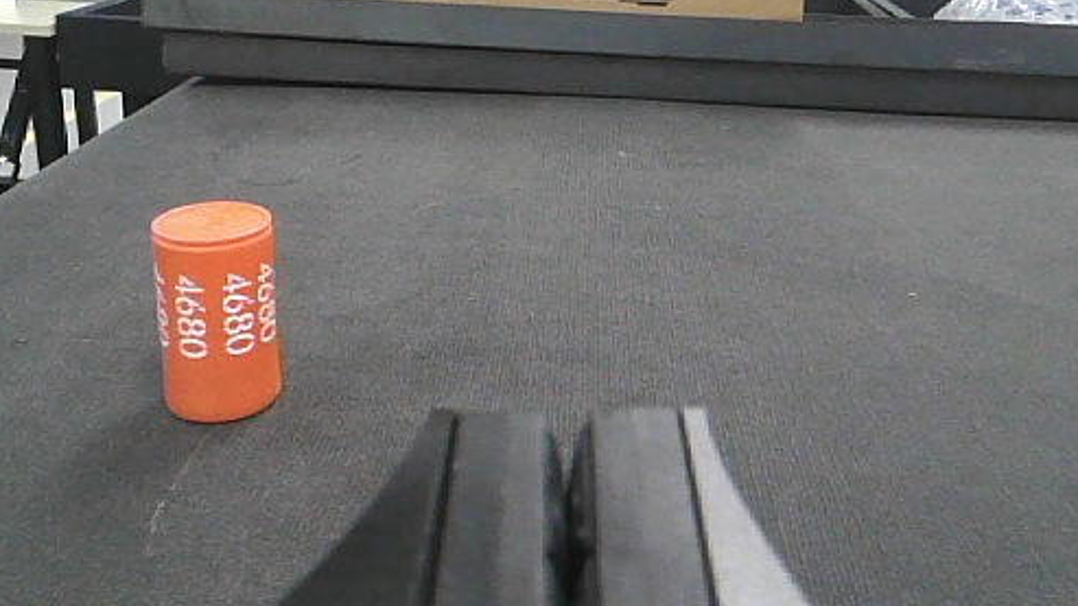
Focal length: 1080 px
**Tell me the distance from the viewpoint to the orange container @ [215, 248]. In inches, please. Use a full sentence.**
From the lens, the orange container @ [215, 248] is about 15.6 in away.

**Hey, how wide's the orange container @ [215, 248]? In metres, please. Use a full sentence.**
The physical width of the orange container @ [215, 248] comes out to 0.042 m.

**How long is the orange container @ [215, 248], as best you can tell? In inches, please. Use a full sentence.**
At its longest, the orange container @ [215, 248] measures roughly 3.3 in.

